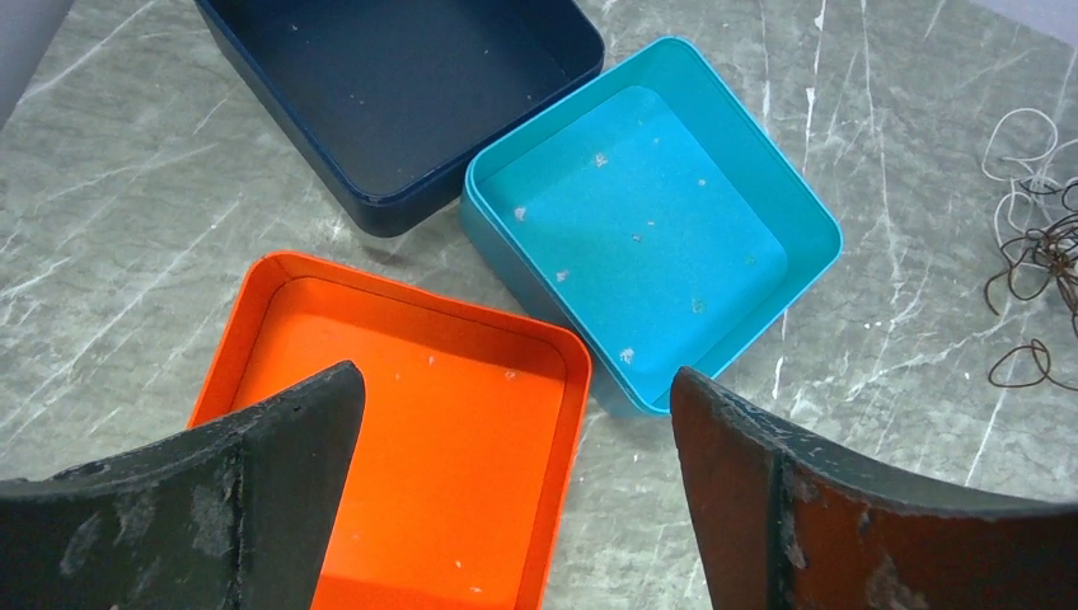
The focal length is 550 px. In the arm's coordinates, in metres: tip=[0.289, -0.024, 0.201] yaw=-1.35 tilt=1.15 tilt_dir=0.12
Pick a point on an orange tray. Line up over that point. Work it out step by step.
Orange tray: pixel (477, 374)
Going straight down, the gripper lands at: (455, 412)
Offset right in the image ≈ 0.013 m
Offset up in the image ≈ 0.024 m
Image right, in the arm's axes = (cos(yaw), sin(yaw)) = (cos(-1.35), sin(-1.35)) = (0.219, -0.976)
Image up, in the arm's axes = (-sin(yaw), cos(yaw)) = (0.976, 0.219)
Move = offset right × image right + offset up × image up = 0.013 × (0.219, -0.976) + 0.024 × (0.976, 0.219) = (0.026, -0.007) m
Target = tip + move = (0.289, -0.024) + (0.026, -0.007) = (0.315, -0.031) m
Length of the move = √(0.026² + (-0.007)²) = 0.027 m
Already lined up (within 0.02 m)? 0.027 ≥ 0.02, so no
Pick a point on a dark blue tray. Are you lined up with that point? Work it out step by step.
Dark blue tray: pixel (394, 81)
Going straight down, the gripper lands at: (455, 412)
Offset right in the image ≈ -0.052 m
Offset up in the image ≈ 0.216 m
Image right, in the arm's axes = (cos(yaw), sin(yaw)) = (cos(-1.35), sin(-1.35)) = (0.219, -0.976)
Image up, in the arm's axes = (-sin(yaw), cos(yaw)) = (0.976, 0.219)
Move = offset right × image right + offset up × image up = -0.052 × (0.219, -0.976) + 0.216 × (0.976, 0.219) = (0.199, 0.098) m
Target = tip + move = (0.289, -0.024) + (0.199, 0.098) = (0.488, 0.074) m
Length of the move = √(0.199² + 0.098²) = 0.222 m
Lined up (within 0.02 m)? 0.222 ≥ 0.02, so no
